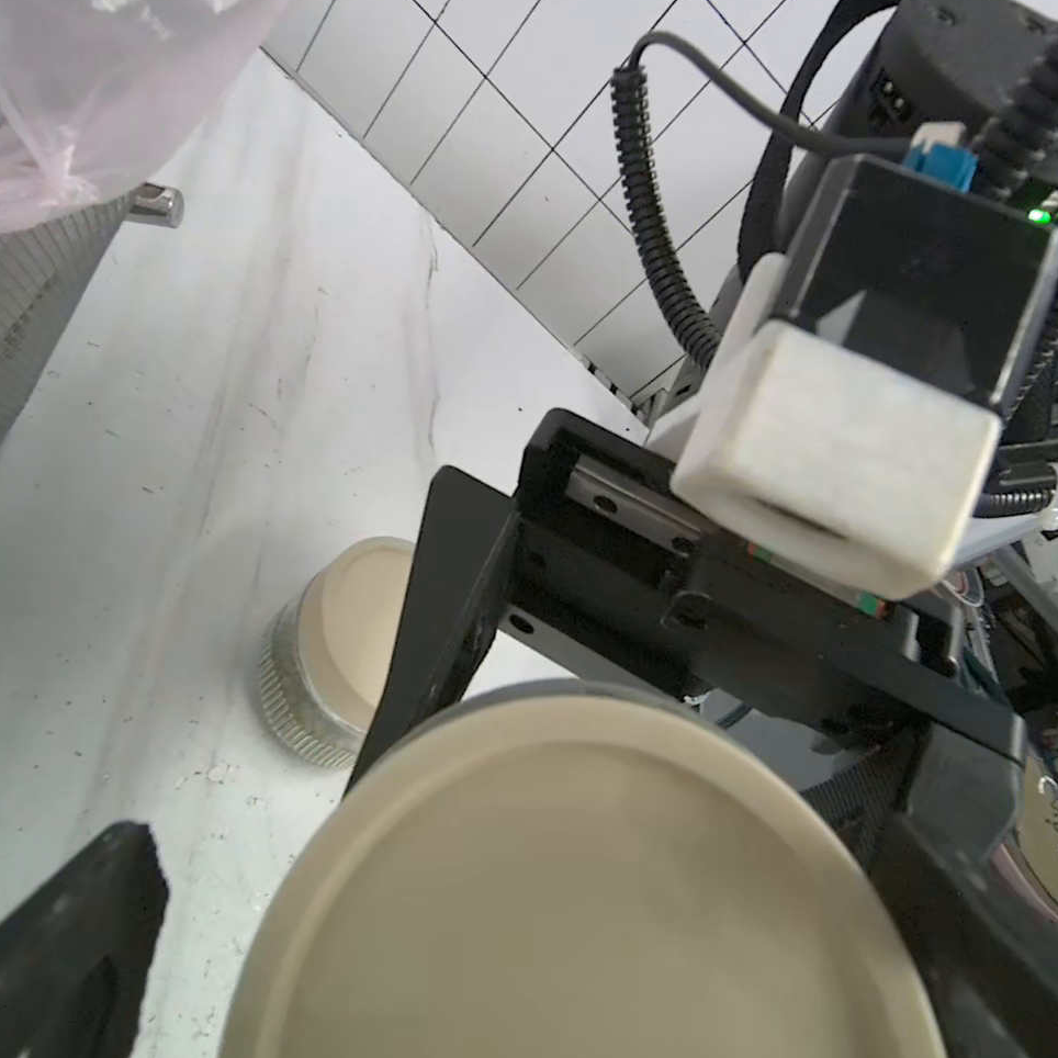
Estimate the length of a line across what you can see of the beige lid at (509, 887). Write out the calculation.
Real span ≈ 6.8 cm
Edges: (281, 887), (870, 887)
Apparent span = 870 − 281 = 589 px
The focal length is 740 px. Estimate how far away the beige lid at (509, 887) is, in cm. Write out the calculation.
Depth = focal length × real span ÷ apparent span = 740 × 6.8 ÷ 589 = 8.5 cm
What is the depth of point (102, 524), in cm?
33.6
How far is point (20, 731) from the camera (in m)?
0.278
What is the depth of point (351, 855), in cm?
8.7
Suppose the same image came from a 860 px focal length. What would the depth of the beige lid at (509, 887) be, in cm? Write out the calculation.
Depth = focal length × real span ÷ apparent span = 860 × 6.8 ÷ 589 = 9.9 cm
